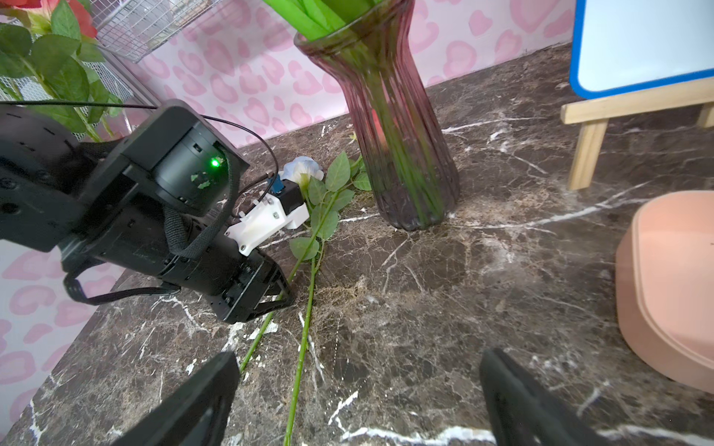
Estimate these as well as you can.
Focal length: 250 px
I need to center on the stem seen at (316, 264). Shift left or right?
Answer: It's left for the stem seen at (316, 264).
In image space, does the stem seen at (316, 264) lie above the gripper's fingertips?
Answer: Yes.
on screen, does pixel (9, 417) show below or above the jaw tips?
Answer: Pixel (9, 417) appears below the jaw tips in the photo.
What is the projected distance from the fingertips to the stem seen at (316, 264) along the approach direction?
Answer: That'd be 23.1 cm.
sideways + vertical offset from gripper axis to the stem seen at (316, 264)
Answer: Go 5.6 cm left and 11.9 cm down.
